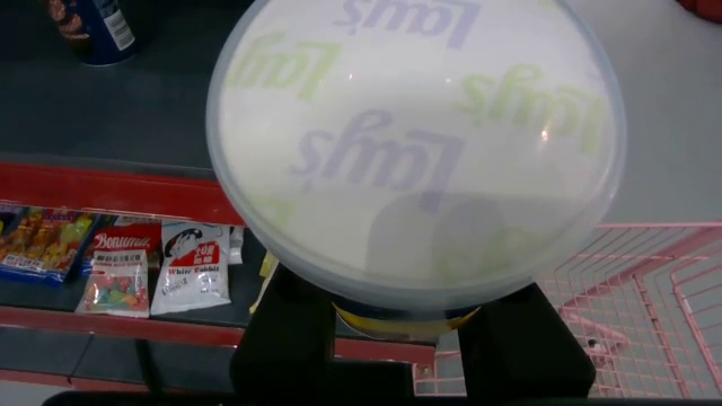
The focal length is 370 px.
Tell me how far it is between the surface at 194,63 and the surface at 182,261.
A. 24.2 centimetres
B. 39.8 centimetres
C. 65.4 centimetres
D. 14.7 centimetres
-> B
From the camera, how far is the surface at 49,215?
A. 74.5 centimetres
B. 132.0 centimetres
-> A
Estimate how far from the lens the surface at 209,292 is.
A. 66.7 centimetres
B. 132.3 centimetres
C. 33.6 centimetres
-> A
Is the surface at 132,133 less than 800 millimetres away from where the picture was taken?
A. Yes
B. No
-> A
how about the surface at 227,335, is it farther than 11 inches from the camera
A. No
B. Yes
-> B
